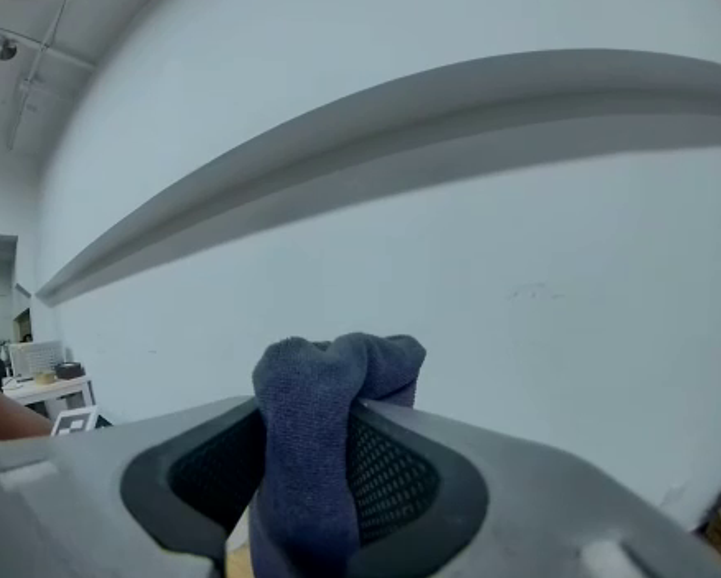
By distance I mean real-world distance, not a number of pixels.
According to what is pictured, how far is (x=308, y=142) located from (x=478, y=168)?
14.78 inches

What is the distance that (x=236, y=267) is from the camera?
64.1 cm

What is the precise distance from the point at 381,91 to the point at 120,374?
1584mm

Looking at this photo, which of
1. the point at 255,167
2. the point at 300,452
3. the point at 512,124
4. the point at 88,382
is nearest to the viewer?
the point at 300,452

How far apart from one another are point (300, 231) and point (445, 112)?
0.435 meters

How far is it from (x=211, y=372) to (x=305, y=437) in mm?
796

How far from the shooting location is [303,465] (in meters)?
0.083

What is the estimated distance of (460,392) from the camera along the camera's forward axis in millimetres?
523

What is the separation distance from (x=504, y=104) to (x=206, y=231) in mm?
865

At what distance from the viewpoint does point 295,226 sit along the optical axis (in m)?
0.590

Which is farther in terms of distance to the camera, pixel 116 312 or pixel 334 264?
pixel 116 312

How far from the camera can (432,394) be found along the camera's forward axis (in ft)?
1.765

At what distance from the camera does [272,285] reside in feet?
2.022

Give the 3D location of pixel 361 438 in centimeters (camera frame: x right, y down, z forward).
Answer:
(0.2, 5.6, 8.6)

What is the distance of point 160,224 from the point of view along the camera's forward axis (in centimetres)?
71.7

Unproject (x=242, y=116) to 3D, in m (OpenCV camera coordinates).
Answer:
(-0.248, -0.388, 0.438)

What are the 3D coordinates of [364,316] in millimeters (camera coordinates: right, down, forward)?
(10, 63, 564)

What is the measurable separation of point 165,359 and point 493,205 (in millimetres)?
1145

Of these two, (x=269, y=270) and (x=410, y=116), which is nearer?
(x=410, y=116)

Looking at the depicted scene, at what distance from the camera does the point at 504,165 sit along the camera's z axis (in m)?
0.472

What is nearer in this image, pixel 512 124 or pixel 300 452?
pixel 300 452

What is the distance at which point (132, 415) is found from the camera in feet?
2.908

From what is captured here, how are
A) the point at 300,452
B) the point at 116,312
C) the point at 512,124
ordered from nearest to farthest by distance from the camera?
the point at 300,452
the point at 512,124
the point at 116,312
